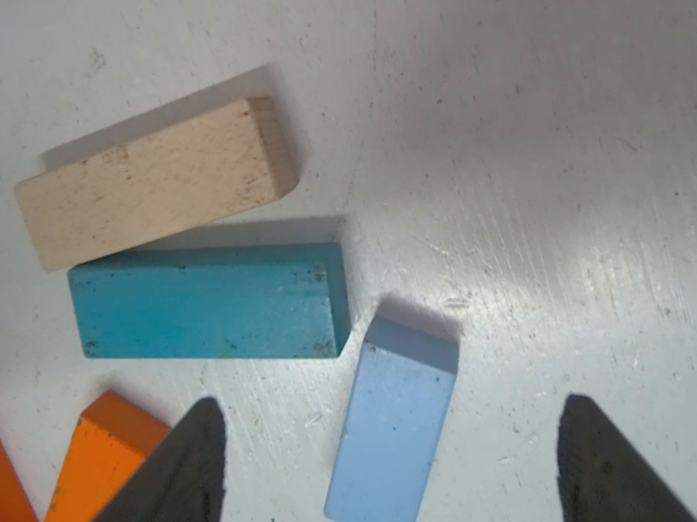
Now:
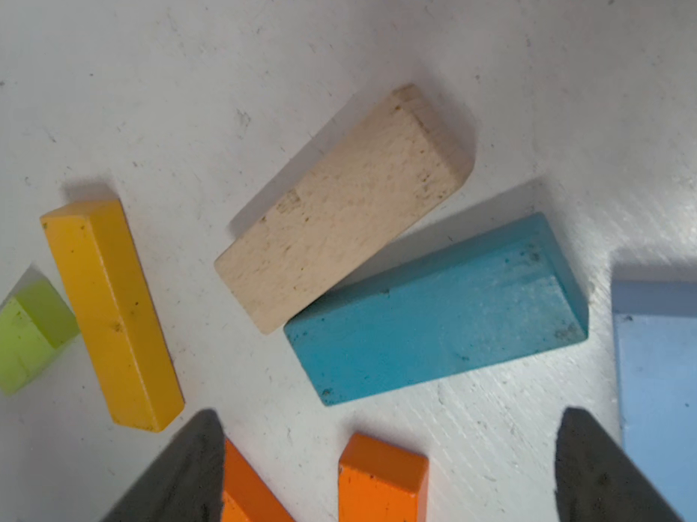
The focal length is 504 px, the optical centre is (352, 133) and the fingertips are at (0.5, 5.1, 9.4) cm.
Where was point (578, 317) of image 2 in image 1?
[336, 337]
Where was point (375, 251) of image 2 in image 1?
[184, 228]
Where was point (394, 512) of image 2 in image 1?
[120, 473]
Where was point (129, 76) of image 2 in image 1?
out of view
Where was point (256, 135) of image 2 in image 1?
[106, 80]
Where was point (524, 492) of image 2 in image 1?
[249, 478]
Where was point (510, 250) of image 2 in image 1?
[300, 266]
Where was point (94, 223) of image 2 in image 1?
out of view
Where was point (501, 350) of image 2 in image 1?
[266, 348]
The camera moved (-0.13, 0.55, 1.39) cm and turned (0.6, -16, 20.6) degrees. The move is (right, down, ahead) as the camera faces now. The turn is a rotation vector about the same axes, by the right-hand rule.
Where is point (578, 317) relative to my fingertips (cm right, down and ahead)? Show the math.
Same point in image 1: (336, 337)
Lens distortion: small, but non-square pixels can throw off triangulation
Depth ≈ 12.3 cm
Right of the camera ≈ 5.5 cm
Down from the camera ≈ 4.2 cm
From the fingertips = (right, down, depth) - fingertips = (5.5, 4.2, 12.3) - (0.5, 5.1, 9.4) = (5.0, -0.9, 2.9) cm
Would closing now pinch that exact spot? no
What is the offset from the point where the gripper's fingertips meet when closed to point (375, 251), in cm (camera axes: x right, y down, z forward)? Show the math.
Same point in image 1: (184, 228)
Lens distortion: small
Without the rotation = (184, 228) rotated by (-0.6, 16, -20.6) degrees = (370, 256)
Shift in x = 370 - 375 = -5 px, too small to triangulate
Depth ≈ 14.1 cm
Right of the camera ≈ 0.6 cm
Down from the camera ≈ 3.1 cm
From the fingertips = (right, down, depth) - fingertips = (0.6, 3.1, 14.1) - (0.5, 5.1, 9.4) = (0.1, -2.0, 4.7) cm
Would closing now pinch that exact spot? no
